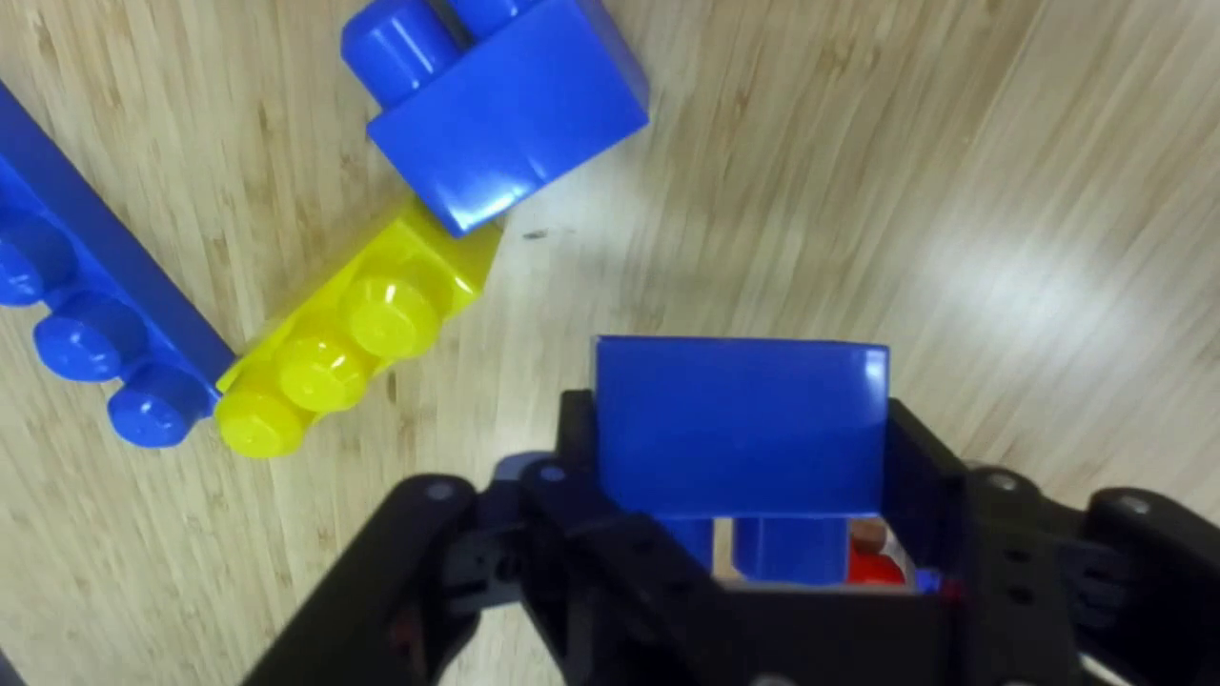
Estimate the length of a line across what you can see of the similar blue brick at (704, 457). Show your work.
True size ≈ 5.8 cm
Edge pixels: (599, 453), (882, 465)
Apparent size = √((882 − 599)² + (465 − 453)²) = 283 px
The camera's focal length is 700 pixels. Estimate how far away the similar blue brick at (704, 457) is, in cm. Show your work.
Distance from the camera = focal length × true size / apparent size = 700 × 5.8 / 283 = 14.3 cm
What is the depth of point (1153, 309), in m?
0.230
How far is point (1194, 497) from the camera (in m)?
0.281
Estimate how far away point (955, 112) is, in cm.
19.6
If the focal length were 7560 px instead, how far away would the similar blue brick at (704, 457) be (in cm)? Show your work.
Distance from the camera = focal length × true size / apparent size = 7560 × 5.8 / 283 = 154.9 cm
